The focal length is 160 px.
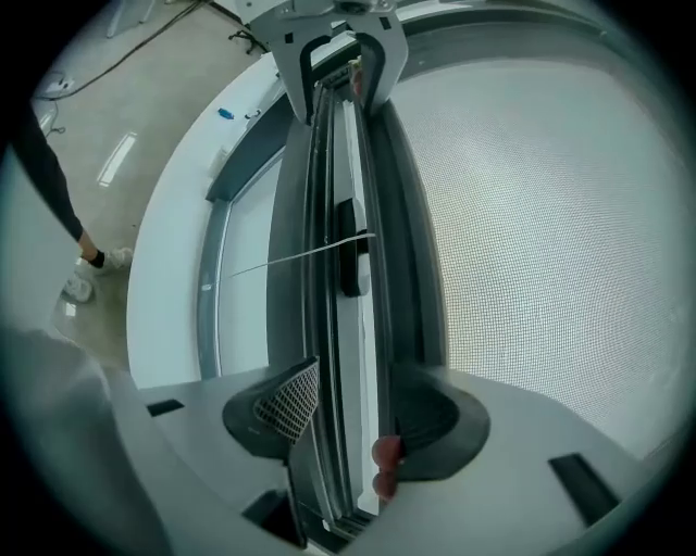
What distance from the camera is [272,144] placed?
0.408 metres

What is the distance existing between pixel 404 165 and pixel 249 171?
64.5cm

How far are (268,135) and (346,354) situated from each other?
1.985 feet

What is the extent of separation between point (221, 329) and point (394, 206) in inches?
30.55

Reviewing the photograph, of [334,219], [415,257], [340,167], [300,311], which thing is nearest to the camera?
[415,257]

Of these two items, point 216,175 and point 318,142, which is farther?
point 216,175

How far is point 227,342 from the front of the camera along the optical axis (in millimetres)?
529

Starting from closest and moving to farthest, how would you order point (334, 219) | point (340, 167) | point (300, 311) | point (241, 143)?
1. point (300, 311)
2. point (334, 219)
3. point (340, 167)
4. point (241, 143)

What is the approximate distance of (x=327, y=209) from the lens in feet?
0.584

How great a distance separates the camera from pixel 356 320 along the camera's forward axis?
18.2cm

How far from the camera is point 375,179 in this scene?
12.6 centimetres

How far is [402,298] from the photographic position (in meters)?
0.110

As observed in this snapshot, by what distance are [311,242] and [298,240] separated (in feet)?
0.046

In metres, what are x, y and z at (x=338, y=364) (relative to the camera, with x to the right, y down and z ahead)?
(-0.012, 0.086, 0.153)

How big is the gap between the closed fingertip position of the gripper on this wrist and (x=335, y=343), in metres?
0.053

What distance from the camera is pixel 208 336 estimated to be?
528 millimetres

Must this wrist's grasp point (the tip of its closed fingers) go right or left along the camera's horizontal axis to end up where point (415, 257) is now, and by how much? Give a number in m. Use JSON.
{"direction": "right", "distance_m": 0.053}

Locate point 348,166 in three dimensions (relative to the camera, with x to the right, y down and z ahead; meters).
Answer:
(-0.003, -0.179, 0.232)

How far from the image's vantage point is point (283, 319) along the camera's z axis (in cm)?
16.5

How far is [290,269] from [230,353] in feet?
2.006

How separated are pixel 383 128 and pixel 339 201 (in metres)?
0.096

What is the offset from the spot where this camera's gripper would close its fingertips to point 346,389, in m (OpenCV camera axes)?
(0.003, 0.064, 0.047)

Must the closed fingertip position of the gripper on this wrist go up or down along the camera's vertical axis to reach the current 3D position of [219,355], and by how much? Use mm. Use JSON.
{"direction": "down", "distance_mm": 269}

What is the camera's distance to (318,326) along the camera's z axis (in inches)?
6.12

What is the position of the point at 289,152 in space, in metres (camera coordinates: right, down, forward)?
(-0.102, -0.212, 0.227)

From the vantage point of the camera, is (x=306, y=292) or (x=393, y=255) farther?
(x=306, y=292)

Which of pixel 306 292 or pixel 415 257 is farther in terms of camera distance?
pixel 306 292
